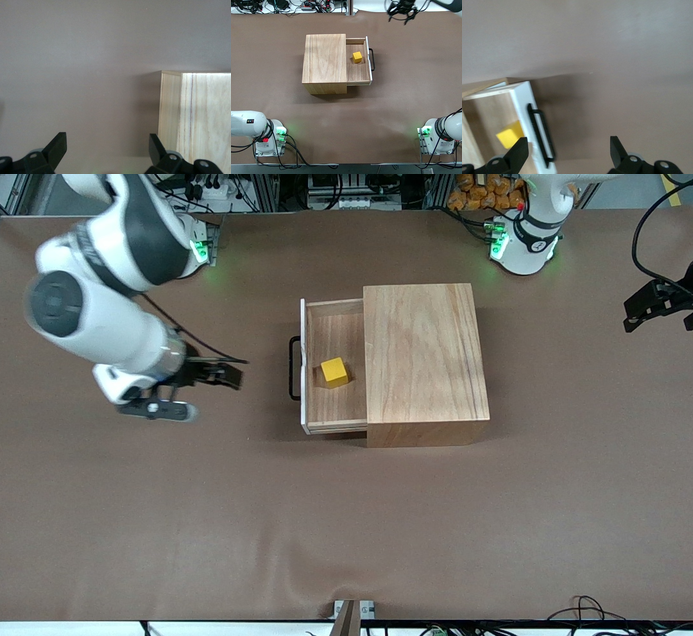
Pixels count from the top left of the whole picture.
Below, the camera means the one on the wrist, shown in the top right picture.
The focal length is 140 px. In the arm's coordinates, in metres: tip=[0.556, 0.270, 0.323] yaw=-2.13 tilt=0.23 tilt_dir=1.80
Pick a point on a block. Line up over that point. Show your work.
Block: pixel (510, 135)
Going straight down, the gripper lands at: (589, 78)
Offset right in the image ≈ -0.201 m
Offset up in the image ≈ -0.124 m
Image right, in the arm's axes = (cos(yaw), sin(yaw)) = (cos(-2.13), sin(-2.13)) = (-0.531, -0.848)
Image up, in the arm's axes = (-sin(yaw), cos(yaw)) = (0.848, -0.531)
Move = offset right · image right + offset up · image up = -0.201 · (-0.531, -0.848) + (-0.124) · (0.848, -0.531) = (0.002, 0.236) m
Goal = tip + move = (0.556, 0.270) + (0.002, 0.236) = (0.558, 0.506) m
Distance to move = √(0.002² + 0.236²) = 0.236 m
Lined up already (within 0.02 m)? 0.236 ≥ 0.02, so no
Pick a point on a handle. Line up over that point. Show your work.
Handle: pixel (542, 136)
Going straight down, the gripper lands at: (589, 78)
Offset right in the image ≈ -0.116 m
Offset up in the image ≈ -0.127 m
Image right, in the arm's axes = (cos(yaw), sin(yaw)) = (cos(-2.13), sin(-2.13)) = (-0.531, -0.848)
Image up, in the arm's axes = (-sin(yaw), cos(yaw)) = (0.848, -0.531)
Move = offset right · image right + offset up · image up = -0.116 · (-0.531, -0.848) + (-0.127) · (0.848, -0.531) = (-0.046, 0.166) m
Goal = tip + move = (0.556, 0.270) + (-0.046, 0.166) = (0.510, 0.436) m
Distance to move = √((-0.046)² + 0.166²) = 0.172 m
Lined up already (within 0.02 m)? 0.172 ≥ 0.02, so no
